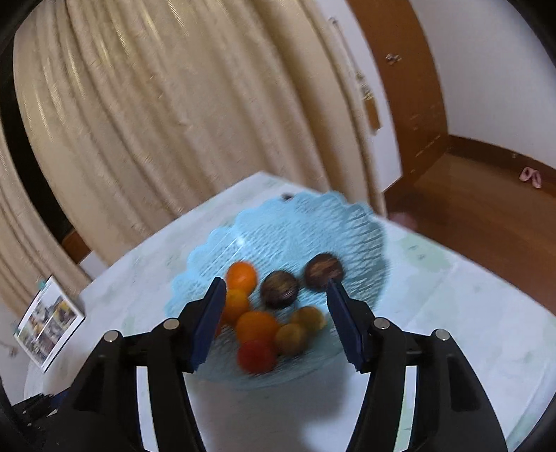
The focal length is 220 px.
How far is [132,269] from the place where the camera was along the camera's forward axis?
42.3 cm

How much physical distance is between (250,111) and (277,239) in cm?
56.9

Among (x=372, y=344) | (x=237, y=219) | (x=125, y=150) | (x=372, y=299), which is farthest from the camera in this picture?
(x=125, y=150)

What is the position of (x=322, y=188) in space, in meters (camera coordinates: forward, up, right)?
(0.883, 0.154, 0.187)

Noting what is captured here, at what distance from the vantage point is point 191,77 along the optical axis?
578mm

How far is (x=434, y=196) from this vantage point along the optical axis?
126.6 cm

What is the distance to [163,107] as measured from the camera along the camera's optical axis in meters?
0.537

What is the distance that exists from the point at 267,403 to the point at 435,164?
6.970ft

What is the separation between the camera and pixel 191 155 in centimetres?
63.1

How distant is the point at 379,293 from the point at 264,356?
0.085m

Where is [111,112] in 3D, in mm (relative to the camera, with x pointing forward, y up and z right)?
(420, 330, -478)

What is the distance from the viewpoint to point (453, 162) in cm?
145.1

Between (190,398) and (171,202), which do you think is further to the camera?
(171,202)

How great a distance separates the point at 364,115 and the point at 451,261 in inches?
32.07

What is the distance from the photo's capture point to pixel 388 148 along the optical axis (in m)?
1.170

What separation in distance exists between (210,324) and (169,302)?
0.134 metres

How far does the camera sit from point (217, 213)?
45.4 centimetres

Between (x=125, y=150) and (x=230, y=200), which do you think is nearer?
(x=230, y=200)

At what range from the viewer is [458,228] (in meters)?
0.974

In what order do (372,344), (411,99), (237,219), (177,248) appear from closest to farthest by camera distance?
(372,344)
(237,219)
(177,248)
(411,99)

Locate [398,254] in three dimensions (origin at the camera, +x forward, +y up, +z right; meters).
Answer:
(0.196, -0.029, 0.123)

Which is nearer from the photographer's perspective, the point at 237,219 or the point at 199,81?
the point at 237,219

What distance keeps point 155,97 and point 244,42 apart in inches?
14.38
